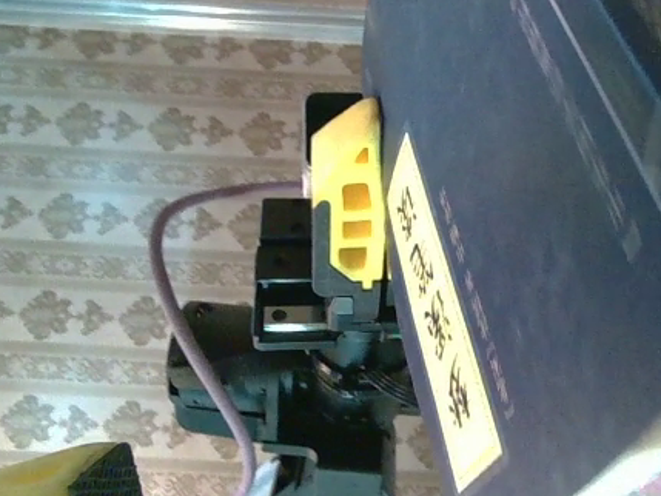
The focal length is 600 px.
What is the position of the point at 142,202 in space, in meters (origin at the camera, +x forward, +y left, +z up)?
(0.898, 0.268, 0.066)

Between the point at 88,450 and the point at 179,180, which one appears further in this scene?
the point at 179,180

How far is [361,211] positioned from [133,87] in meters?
0.827

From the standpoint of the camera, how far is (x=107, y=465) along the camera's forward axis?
0.089 meters

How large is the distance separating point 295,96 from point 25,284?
1.524 feet

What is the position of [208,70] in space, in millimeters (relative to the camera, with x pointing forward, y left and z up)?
(933, 183, 271)

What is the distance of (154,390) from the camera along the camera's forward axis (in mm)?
842

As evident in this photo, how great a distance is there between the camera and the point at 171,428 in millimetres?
829

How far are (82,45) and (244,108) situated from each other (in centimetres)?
27.3

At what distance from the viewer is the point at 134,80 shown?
0.938 m

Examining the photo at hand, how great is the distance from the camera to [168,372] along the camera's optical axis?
313mm

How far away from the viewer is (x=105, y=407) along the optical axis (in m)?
0.843

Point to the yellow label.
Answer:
(439, 315)

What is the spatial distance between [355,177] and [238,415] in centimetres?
16.9

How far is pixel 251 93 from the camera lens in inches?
36.20

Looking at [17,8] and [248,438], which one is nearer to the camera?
[248,438]

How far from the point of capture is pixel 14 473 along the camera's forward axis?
85mm

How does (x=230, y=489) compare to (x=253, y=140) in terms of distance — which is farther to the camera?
(x=253, y=140)
